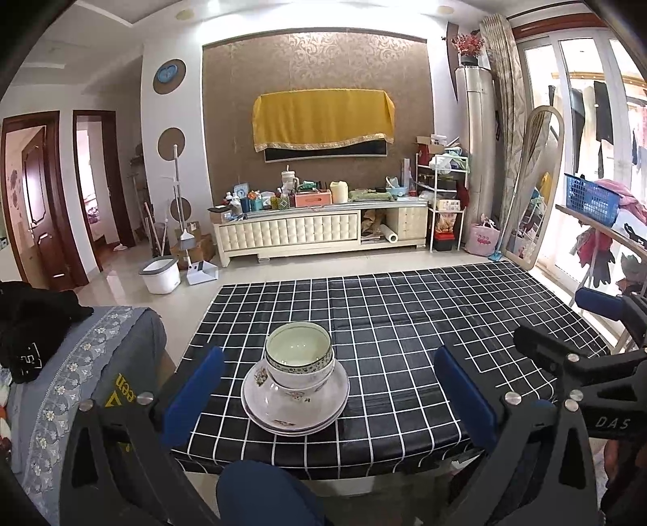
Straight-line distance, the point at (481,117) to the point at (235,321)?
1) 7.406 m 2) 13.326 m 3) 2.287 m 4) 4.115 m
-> 3
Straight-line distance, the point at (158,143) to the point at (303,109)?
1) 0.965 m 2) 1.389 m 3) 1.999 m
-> 2
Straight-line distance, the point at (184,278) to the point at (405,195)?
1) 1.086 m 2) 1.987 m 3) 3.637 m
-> 2
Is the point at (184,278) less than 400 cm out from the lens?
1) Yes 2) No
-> 1
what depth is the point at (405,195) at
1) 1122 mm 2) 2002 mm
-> 2
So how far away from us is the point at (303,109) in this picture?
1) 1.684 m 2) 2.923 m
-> 1
